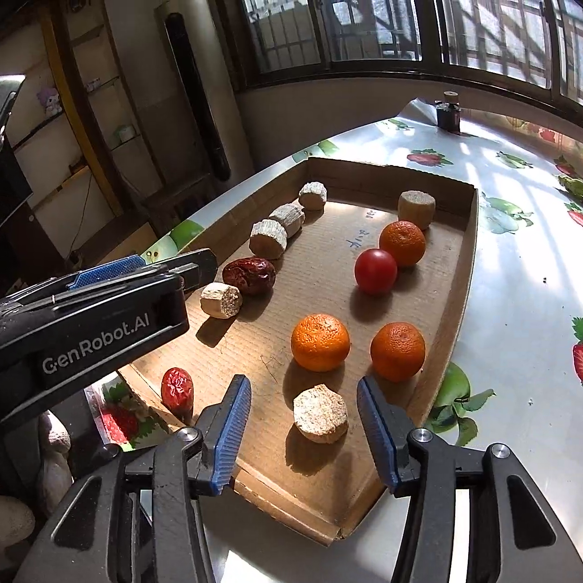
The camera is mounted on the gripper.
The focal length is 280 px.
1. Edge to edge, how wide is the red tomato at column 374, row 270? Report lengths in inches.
about 1.1 inches
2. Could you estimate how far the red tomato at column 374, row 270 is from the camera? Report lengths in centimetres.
about 17.4 centimetres
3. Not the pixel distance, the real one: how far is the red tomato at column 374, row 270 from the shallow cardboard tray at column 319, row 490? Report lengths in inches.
about 5.3 inches
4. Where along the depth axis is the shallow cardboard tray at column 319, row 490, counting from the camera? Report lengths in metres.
about 0.118 metres
